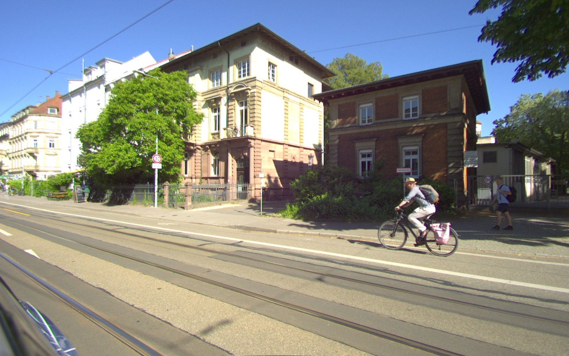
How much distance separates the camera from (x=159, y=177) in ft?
74.4

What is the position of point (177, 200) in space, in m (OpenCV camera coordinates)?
(-7.07, 1.58, 20.37)

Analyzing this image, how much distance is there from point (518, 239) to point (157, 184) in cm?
2665

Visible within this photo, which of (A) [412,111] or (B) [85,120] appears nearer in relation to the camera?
(A) [412,111]

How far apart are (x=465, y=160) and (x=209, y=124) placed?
19.7 metres

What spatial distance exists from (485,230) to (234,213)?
12.2 metres

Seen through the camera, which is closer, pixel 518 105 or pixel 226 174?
pixel 226 174

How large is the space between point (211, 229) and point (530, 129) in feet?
191

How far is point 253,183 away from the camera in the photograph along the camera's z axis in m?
22.6

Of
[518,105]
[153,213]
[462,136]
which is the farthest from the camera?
[518,105]

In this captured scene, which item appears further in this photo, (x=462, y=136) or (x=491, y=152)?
(x=491, y=152)

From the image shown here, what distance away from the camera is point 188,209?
17972 millimetres

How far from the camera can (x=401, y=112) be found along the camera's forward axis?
17.0 metres

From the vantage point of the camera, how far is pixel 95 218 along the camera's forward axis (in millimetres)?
16306

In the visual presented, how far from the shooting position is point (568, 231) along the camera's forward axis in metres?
10.0

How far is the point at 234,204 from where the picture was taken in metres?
21.1

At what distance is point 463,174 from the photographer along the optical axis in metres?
15.1

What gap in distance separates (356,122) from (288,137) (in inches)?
342

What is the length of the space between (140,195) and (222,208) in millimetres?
10882

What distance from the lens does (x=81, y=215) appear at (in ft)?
58.7

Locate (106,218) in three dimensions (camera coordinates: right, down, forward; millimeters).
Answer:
(-9480, 2214, 16150)

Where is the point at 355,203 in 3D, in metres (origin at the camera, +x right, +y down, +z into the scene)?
(3.25, 1.09, 12.70)

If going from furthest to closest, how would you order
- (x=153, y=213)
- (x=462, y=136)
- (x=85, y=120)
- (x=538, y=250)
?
1. (x=85, y=120)
2. (x=153, y=213)
3. (x=462, y=136)
4. (x=538, y=250)
